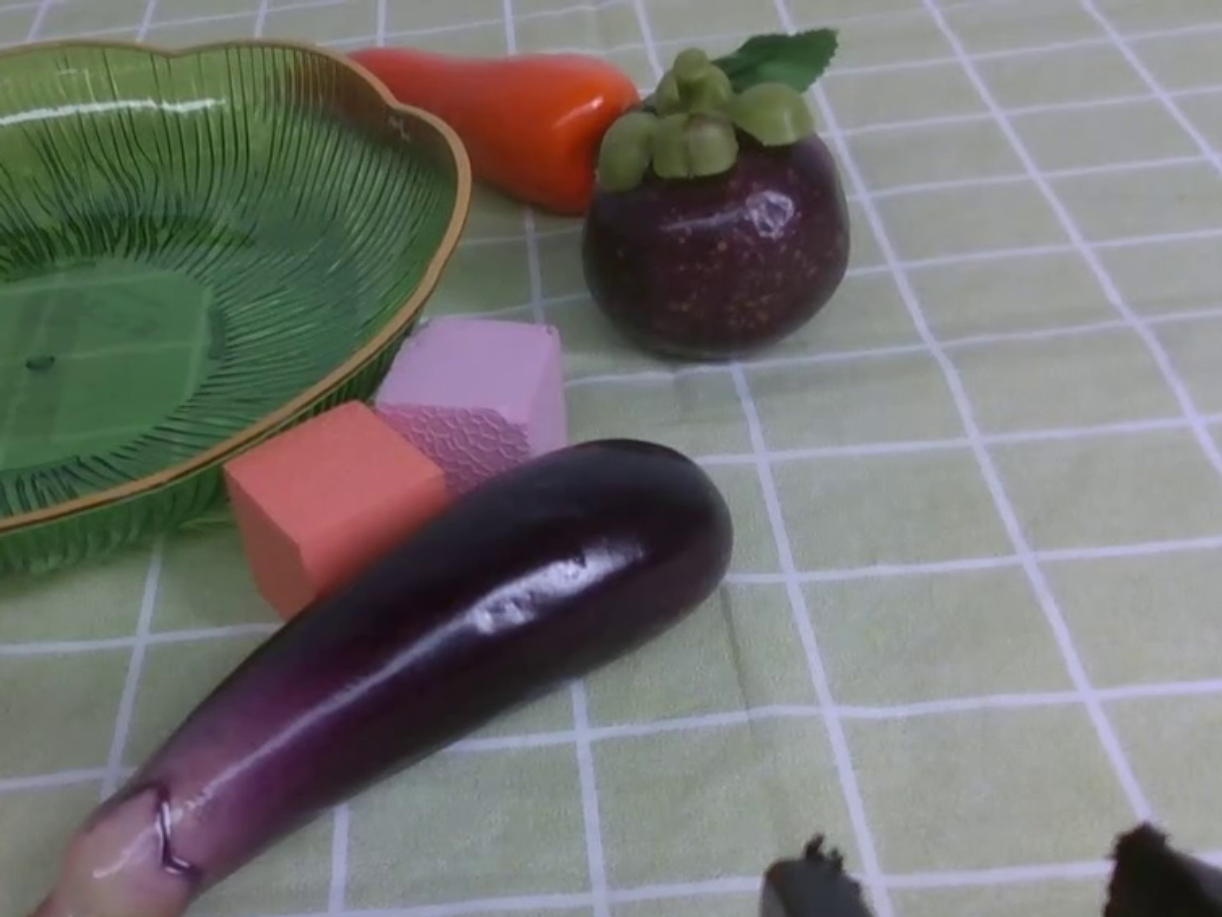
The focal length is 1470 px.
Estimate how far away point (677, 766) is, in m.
0.283
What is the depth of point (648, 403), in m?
0.368
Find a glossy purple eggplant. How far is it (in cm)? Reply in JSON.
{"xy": [567, 557], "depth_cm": 27.9}
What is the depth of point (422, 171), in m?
0.410
